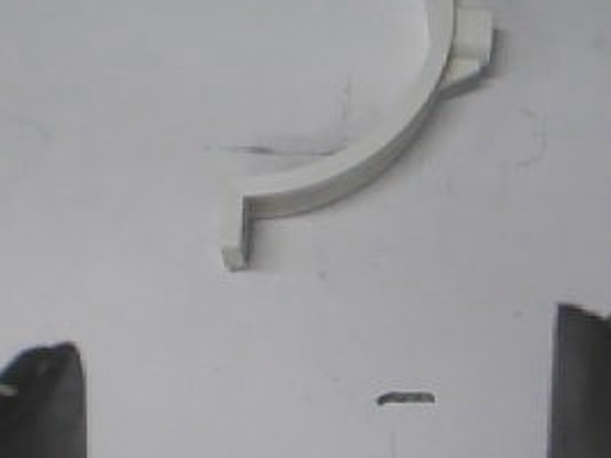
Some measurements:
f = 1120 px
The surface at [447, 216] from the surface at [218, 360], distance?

0.077 m

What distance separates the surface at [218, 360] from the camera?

0.315 m

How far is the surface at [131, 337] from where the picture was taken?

0.318 m

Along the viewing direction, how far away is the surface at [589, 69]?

0.342 m

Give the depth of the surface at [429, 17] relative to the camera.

0.346 m

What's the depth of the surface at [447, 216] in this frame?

0.328 m

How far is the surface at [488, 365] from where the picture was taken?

0.314 m

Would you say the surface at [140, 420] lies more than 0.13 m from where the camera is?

Yes

